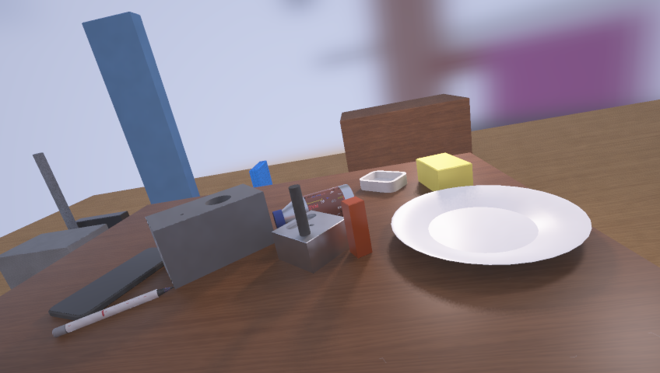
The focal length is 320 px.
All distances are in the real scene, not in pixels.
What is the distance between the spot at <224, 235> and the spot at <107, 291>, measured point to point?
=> roughly 0.159 m
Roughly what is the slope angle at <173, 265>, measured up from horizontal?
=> roughly 90 deg
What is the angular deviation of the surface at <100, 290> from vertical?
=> roughly 90 deg
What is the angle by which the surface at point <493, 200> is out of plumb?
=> roughly 70 deg
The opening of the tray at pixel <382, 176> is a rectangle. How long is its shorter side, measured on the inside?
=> roughly 0.050 m
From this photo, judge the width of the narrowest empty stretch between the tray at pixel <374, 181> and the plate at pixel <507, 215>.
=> roughly 0.090 m
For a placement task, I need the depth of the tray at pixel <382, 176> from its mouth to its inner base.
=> roughly 0.014 m
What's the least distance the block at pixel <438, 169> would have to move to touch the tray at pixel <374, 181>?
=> roughly 0.020 m
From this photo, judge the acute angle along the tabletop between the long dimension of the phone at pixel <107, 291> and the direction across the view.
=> roughly 69 deg
